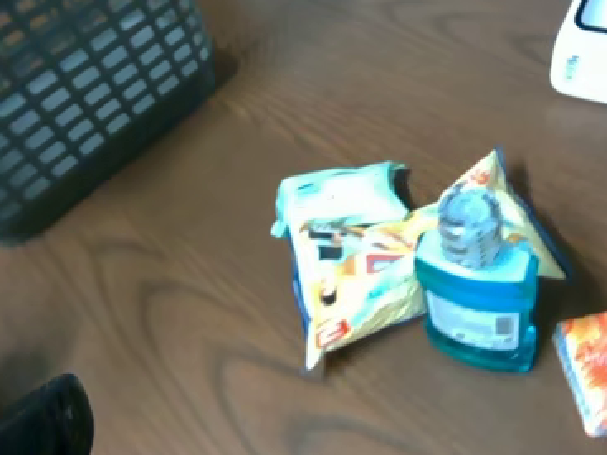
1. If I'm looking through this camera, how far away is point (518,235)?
Approximately 37.0 centimeters
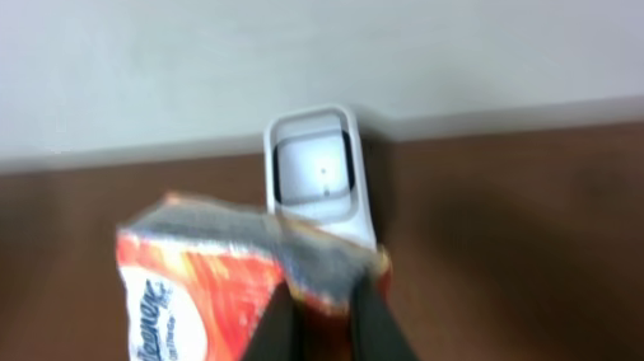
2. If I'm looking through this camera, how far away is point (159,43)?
Approximately 38.6 centimeters
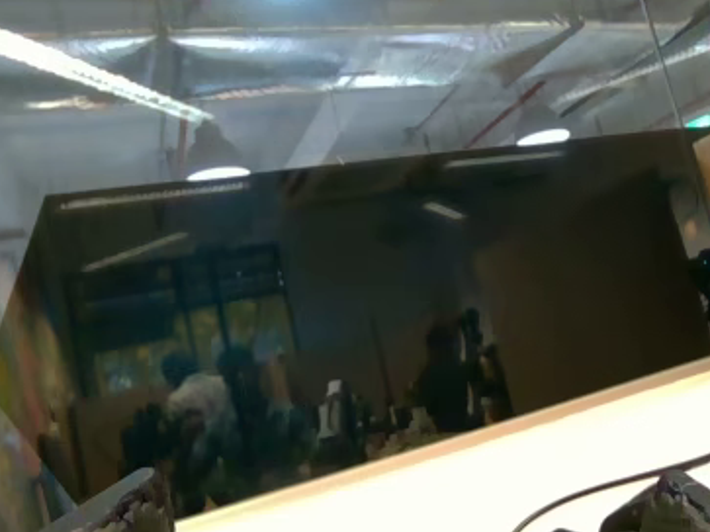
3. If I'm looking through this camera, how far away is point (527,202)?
Approximately 108.0 centimeters
